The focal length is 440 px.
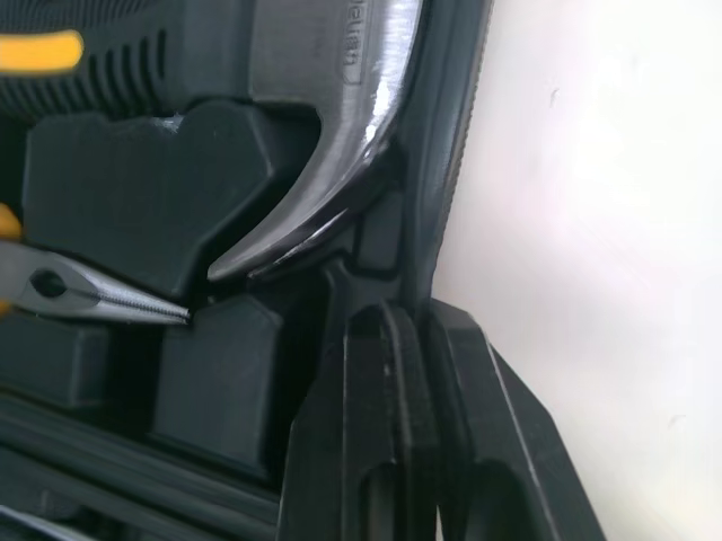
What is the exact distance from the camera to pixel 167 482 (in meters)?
0.100

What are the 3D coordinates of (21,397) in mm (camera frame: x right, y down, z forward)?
(-92, 34, 118)

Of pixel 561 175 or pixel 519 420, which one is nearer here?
pixel 519 420

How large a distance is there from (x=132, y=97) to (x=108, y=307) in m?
0.052

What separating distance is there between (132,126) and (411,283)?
0.251 ft

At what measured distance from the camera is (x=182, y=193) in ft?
0.332

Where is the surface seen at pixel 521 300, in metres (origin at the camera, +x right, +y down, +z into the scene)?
(0.041, 0.007, 0.114)

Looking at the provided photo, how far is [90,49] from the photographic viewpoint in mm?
104

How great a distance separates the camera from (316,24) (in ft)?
0.283

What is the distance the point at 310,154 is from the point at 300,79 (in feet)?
0.054

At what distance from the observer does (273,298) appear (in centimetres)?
9.9

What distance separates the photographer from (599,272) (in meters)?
0.111

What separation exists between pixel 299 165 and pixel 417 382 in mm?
56

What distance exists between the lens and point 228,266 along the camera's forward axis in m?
0.100

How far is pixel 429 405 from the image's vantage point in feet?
0.202

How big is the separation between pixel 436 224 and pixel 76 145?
94 millimetres

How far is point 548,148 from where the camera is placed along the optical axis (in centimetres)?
11.7

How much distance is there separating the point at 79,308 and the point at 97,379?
0.065 ft

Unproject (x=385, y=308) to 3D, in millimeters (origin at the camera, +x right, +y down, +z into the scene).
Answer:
(4, 7, 84)
